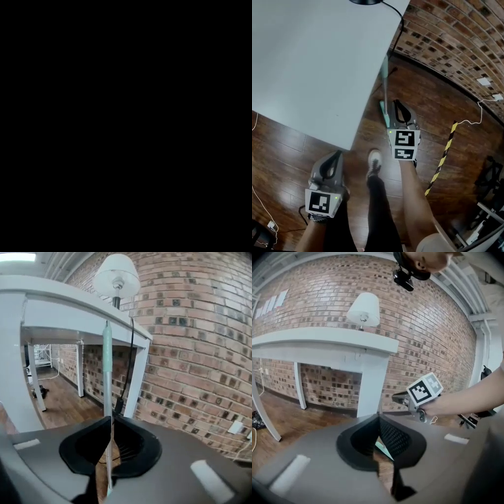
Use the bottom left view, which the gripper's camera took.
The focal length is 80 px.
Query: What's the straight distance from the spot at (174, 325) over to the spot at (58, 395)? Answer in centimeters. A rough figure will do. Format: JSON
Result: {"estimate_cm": 142}
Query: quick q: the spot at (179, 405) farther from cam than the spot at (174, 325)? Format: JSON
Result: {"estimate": true}
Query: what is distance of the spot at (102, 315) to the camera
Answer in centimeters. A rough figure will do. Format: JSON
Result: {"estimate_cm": 15}
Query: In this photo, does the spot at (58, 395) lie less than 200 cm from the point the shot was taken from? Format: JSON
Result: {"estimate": true}
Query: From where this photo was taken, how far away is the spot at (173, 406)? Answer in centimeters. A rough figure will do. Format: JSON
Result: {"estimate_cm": 49}
